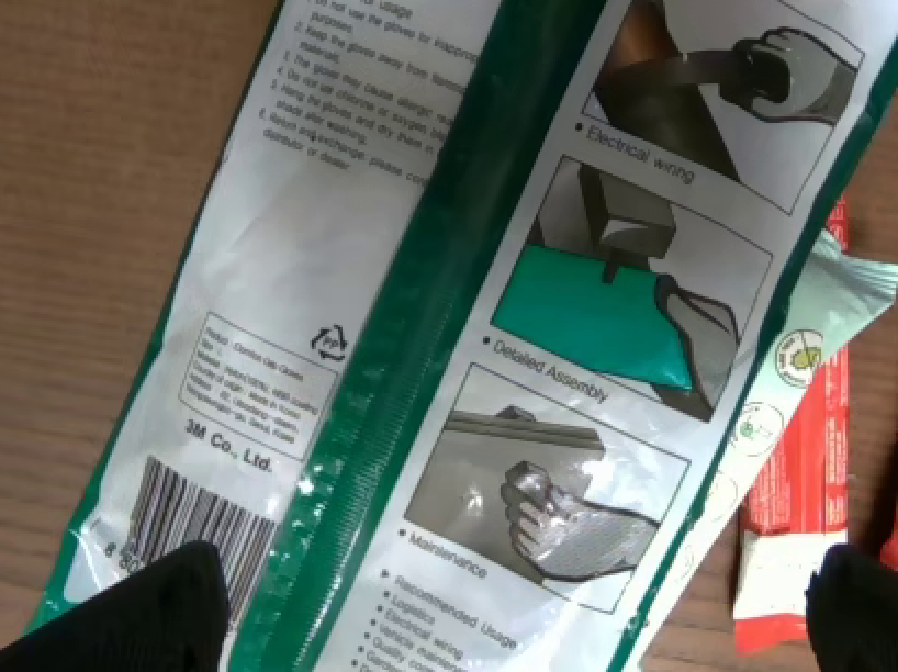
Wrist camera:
left shift needed to align gripper with the barcode near [183, 514]?
=> Yep.
Tell me how much farther the gripper must advance to line up with the barcode near [183, 514]. (in metres)
=> 0.059m.
Check whether the end effector's approach axis comes within 0.01m of the packet near [407, 407].
=> Nope.
